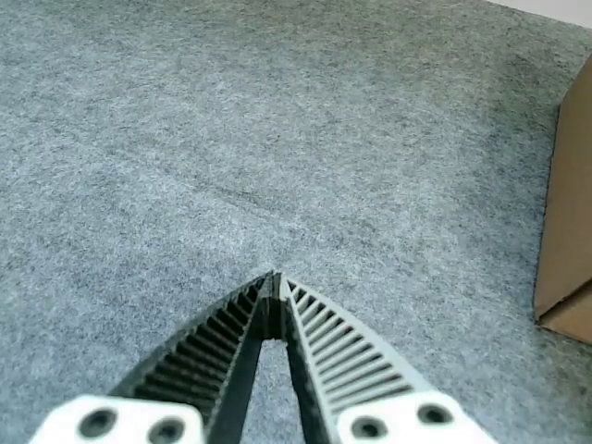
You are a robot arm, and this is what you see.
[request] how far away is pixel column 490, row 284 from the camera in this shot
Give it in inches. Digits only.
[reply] 8.0
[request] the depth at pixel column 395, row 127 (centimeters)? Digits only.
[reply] 26.4
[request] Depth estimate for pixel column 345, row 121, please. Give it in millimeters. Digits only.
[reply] 265
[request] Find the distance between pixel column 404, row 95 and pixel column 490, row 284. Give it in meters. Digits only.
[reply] 0.141
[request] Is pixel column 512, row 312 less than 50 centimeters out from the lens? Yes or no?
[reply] Yes.
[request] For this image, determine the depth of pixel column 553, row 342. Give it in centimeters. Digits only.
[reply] 18.8
